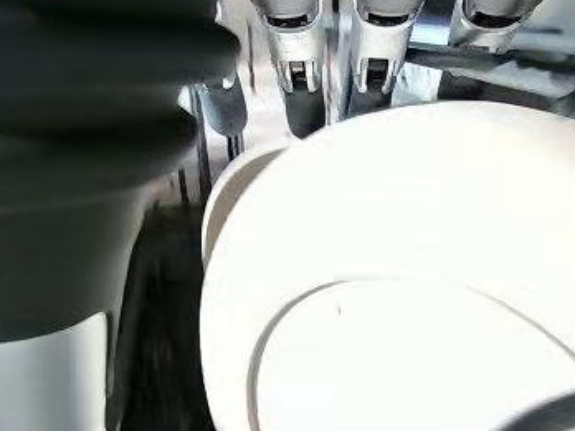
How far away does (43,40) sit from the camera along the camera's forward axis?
5.6 cm

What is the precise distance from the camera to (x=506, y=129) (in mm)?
109

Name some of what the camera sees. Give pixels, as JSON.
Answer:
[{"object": "cream plate", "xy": [465, 372]}]

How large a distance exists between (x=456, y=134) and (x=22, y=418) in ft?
0.32

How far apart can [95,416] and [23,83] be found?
5.6cm

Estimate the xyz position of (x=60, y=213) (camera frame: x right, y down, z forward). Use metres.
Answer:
(-0.028, 0.000, 0.066)

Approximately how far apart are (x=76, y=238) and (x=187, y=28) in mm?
30

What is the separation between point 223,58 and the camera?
0.239ft

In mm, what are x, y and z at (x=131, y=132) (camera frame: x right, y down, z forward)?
(-19, -10, 68)

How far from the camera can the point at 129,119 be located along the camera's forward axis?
0.07 m

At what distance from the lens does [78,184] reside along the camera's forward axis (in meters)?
0.07

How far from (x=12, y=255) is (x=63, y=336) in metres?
0.02

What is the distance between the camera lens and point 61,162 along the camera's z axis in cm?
6.3

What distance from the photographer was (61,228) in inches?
2.65

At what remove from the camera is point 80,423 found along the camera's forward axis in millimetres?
84
